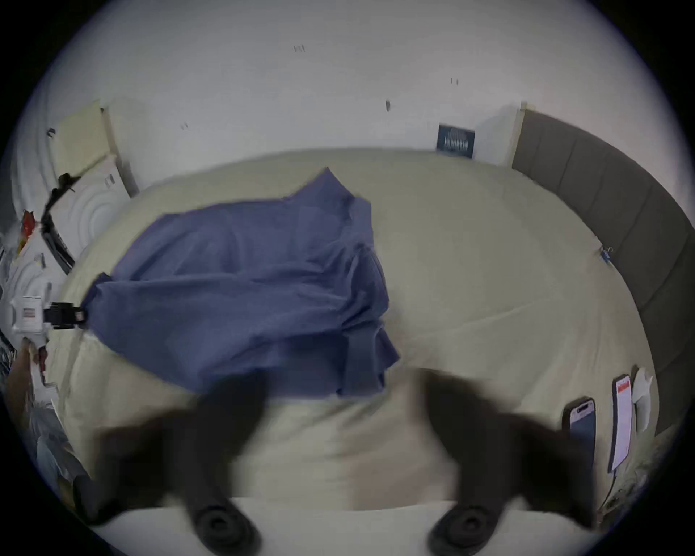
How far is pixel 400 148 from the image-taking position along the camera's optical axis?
725 millimetres

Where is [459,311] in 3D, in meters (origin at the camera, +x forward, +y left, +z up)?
(0.207, -0.125, -0.037)

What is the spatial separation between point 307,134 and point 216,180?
0.417 m

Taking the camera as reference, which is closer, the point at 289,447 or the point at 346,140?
the point at 289,447

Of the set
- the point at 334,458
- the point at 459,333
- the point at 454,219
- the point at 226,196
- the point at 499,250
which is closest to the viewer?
the point at 334,458

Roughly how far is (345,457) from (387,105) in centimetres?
97.6

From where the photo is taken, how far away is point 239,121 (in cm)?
65.4

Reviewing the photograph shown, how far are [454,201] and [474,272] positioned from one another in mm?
208

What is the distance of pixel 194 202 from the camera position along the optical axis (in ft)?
1.497

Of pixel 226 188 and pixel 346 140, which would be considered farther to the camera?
pixel 346 140

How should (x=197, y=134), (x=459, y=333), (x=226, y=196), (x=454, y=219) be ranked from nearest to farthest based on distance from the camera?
(x=459, y=333) < (x=454, y=219) < (x=226, y=196) < (x=197, y=134)

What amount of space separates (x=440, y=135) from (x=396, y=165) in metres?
0.407

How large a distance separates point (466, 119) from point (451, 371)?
971mm

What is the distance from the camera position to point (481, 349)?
6.87 inches

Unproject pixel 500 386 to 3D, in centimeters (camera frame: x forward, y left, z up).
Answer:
(14.6, -15.0, -10.5)

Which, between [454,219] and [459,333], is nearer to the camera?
[459,333]

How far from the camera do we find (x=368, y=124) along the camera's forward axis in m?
0.686

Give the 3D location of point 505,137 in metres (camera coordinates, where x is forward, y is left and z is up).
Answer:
(0.613, -0.727, 0.651)

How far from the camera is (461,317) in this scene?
7.91 inches

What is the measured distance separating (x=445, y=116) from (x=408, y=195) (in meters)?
0.621

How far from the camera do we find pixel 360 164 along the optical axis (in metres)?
0.540

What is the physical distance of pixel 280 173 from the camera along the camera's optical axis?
52.2 cm

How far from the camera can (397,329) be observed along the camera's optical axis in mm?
198
